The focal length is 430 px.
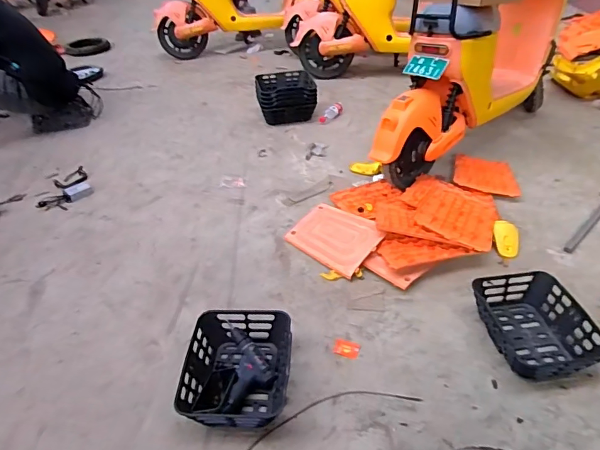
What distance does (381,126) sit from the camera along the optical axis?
167.7cm

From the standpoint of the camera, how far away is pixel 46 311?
145.1 cm

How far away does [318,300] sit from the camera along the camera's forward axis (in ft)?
4.488

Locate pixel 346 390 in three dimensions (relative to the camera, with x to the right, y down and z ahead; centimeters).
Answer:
(12.6, 44.7, 116.1)

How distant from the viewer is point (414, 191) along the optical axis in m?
1.748

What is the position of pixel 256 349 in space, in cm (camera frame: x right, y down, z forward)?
(-11.9, 33.7, 116.3)

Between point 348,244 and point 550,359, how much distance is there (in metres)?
0.696

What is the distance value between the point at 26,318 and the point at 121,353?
0.414 m

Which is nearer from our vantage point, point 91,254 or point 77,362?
point 77,362

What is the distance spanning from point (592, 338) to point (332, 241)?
826mm

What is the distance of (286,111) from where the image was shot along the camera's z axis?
2386 millimetres

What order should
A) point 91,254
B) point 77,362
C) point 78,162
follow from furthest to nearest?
point 78,162, point 91,254, point 77,362

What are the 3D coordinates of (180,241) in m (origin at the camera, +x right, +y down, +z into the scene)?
(-0.455, 0.061, 1.631)

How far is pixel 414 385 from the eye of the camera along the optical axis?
117.1 centimetres

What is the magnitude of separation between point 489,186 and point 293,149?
3.103 feet

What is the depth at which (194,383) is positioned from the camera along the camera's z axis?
43.33 inches

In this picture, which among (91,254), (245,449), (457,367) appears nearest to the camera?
(245,449)

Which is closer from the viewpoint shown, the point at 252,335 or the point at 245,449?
the point at 245,449

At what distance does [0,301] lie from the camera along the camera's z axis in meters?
1.470

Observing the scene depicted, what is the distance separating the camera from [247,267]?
1488mm

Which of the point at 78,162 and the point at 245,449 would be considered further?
the point at 78,162

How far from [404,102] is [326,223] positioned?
21.50 inches

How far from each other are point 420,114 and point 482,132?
1.932ft
